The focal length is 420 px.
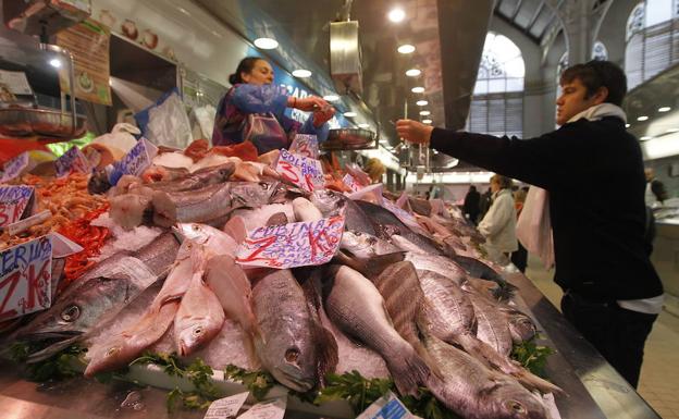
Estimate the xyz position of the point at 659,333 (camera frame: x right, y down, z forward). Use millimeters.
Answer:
(4052, 1569, 5352)

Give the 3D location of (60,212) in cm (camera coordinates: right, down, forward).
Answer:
(-136, 2, 206)

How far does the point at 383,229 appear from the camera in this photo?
6.83ft

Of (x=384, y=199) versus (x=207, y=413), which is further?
(x=384, y=199)

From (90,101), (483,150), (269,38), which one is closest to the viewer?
(483,150)

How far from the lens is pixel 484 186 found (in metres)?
31.8

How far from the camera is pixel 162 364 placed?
1184mm

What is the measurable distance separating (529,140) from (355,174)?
1593 mm

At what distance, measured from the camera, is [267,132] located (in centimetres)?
313

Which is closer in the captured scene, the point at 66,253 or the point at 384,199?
the point at 66,253

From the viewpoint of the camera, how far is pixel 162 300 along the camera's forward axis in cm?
138

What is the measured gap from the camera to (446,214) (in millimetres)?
4152

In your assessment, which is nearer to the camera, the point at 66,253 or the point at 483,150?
the point at 66,253

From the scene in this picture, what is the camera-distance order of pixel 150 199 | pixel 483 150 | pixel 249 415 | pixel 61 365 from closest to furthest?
1. pixel 249 415
2. pixel 61 365
3. pixel 150 199
4. pixel 483 150

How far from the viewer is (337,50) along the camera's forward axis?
10.4ft

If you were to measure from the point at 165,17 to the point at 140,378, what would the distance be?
170 inches

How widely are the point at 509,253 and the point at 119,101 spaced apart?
21.4 ft

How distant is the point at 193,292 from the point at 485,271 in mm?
1352

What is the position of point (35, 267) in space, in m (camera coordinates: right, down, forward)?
(-1.02, 0.19, 1.42)

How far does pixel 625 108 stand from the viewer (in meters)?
9.41

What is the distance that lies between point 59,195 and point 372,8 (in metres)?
3.36

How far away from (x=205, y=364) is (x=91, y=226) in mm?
1089

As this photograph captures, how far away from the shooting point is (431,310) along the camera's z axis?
1365mm
